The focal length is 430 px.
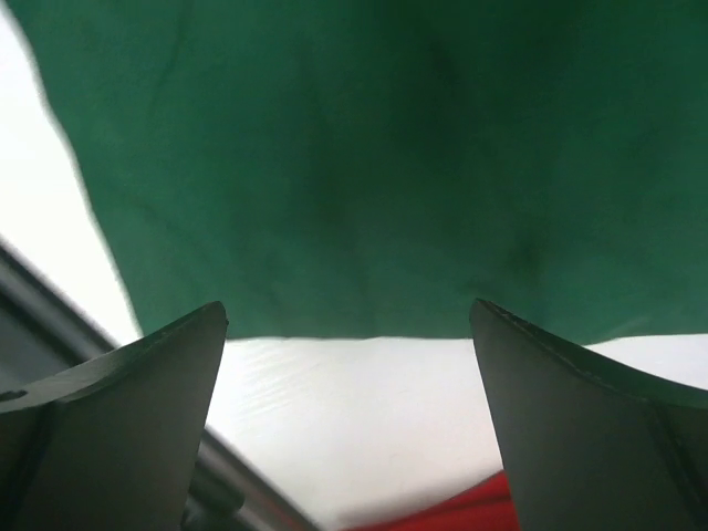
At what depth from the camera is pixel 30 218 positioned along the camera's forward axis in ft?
0.629

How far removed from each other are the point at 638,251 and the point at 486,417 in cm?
11.9

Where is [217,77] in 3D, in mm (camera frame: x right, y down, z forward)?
(-49, -69, 154)

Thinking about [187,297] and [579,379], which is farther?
[187,297]

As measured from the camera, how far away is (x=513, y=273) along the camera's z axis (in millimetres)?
184

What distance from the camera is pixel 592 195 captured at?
165mm

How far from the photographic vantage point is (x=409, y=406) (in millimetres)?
235

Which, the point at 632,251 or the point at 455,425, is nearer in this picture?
the point at 632,251

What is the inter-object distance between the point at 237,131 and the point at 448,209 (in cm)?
8.9

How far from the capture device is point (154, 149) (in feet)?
0.551

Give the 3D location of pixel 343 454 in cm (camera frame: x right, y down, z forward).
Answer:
(-0.6, 11.5, 26.2)

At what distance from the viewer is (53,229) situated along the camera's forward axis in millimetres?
194

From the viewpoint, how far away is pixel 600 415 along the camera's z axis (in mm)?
78

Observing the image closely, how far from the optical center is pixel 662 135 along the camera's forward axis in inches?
5.90

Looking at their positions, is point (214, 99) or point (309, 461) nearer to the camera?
point (214, 99)

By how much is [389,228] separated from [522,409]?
3.58 inches

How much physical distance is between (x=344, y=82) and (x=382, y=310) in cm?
10.0
